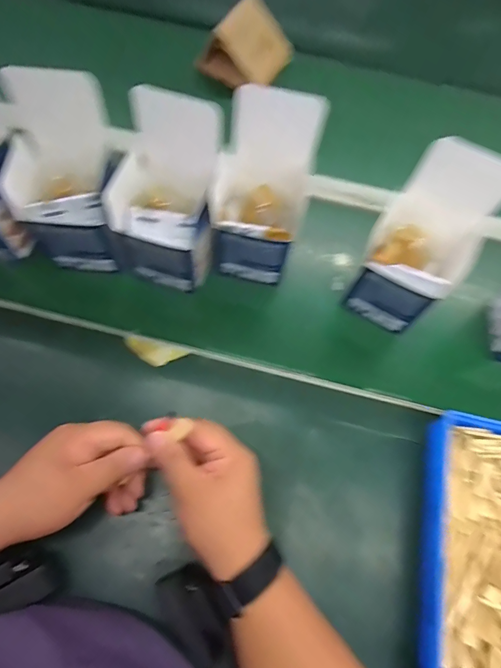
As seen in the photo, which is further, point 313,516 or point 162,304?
point 162,304

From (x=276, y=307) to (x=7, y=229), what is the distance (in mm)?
318

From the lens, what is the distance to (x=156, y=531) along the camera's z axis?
368 millimetres

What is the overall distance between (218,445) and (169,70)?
4.459ft

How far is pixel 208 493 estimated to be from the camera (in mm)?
305

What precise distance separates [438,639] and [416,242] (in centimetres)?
35.5

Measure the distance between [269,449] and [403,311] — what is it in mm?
205

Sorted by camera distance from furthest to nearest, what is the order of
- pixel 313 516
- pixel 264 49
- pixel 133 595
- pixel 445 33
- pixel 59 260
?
pixel 445 33 → pixel 264 49 → pixel 59 260 → pixel 313 516 → pixel 133 595

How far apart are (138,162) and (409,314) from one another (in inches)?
12.62

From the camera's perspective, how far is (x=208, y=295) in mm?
486

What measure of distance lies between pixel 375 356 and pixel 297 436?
164 millimetres

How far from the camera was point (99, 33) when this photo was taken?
3.611 ft

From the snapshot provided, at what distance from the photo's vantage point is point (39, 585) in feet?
1.008

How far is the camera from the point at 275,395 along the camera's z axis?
42.1 centimetres

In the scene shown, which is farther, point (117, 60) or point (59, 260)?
point (117, 60)

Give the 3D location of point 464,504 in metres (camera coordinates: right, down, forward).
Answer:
(0.206, 0.164, 0.377)

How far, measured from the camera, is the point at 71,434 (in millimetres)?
325

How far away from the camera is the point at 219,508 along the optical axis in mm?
303

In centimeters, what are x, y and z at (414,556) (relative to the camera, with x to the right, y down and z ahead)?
(15.7, 21.4, 37.5)

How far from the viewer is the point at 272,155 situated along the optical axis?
0.397 meters

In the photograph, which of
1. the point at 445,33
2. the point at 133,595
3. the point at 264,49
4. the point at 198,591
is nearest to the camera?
the point at 198,591

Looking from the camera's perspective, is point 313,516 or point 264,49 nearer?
point 313,516

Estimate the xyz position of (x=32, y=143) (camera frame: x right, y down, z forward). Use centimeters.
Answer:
(-21.6, -18.9, 38.9)
